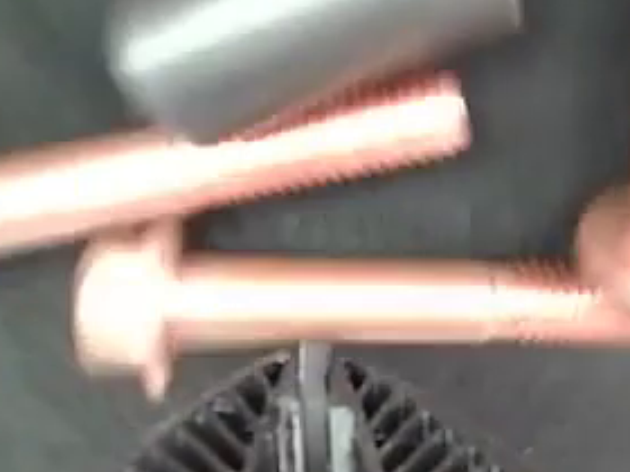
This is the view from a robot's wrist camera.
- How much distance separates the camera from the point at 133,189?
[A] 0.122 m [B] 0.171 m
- A
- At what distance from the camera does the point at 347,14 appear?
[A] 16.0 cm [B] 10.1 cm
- B
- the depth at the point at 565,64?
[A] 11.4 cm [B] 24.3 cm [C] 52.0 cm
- A
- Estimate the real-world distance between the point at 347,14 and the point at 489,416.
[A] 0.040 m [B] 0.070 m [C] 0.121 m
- B
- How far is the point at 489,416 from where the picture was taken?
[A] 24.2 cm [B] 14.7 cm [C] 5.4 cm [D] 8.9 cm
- B
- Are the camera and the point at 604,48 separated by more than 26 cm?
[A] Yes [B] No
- B
